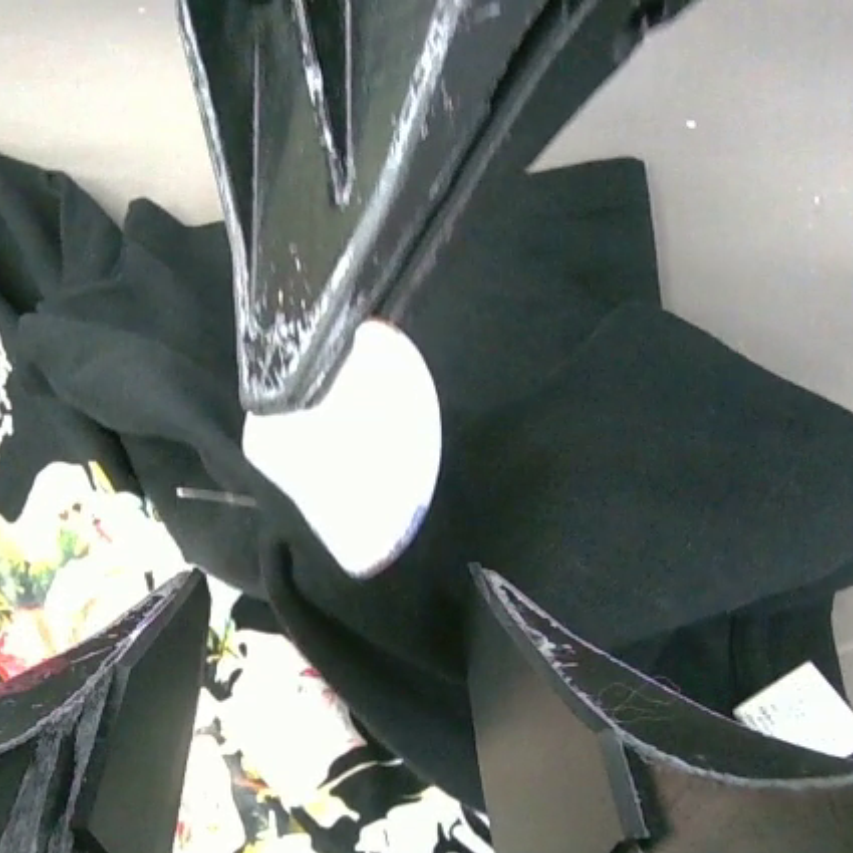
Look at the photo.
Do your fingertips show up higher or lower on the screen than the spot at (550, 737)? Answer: Higher.
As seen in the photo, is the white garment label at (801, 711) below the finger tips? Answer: Yes.
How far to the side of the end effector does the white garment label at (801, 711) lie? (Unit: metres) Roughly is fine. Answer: Right: 0.13 metres.
